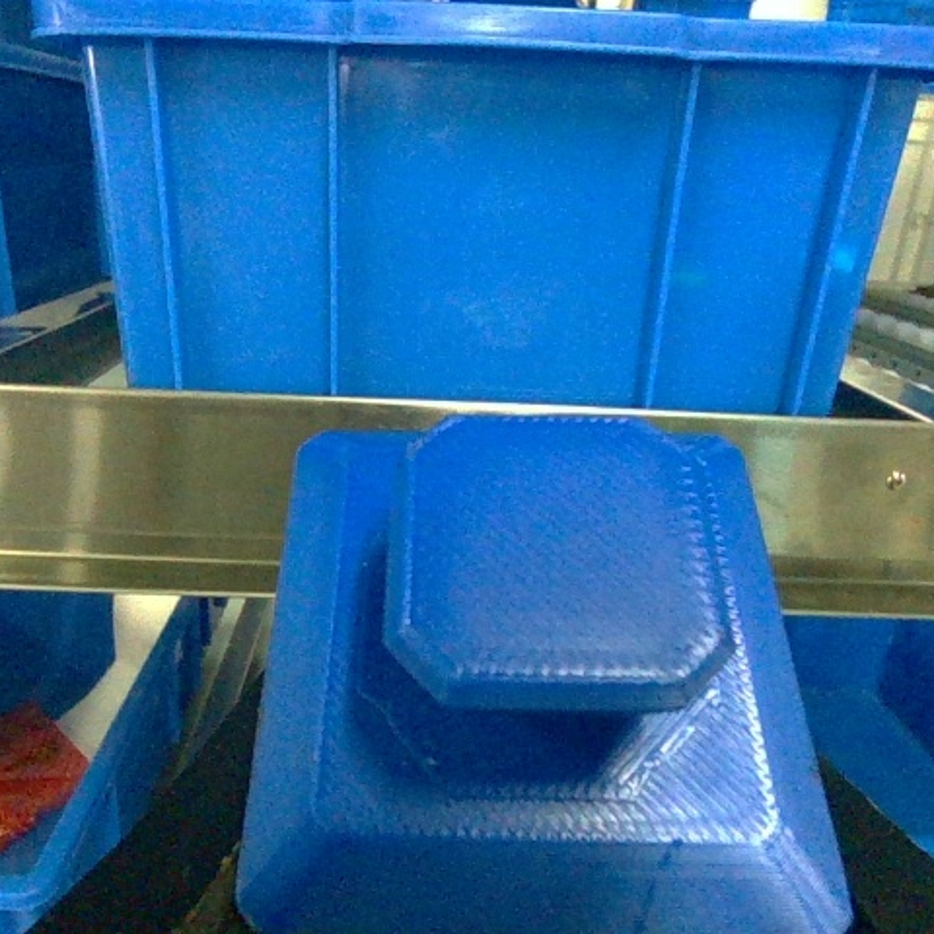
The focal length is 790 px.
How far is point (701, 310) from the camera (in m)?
0.328
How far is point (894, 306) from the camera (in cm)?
96.8
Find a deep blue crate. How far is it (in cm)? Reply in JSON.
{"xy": [409, 812], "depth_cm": 5.8}
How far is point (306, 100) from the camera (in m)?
0.288
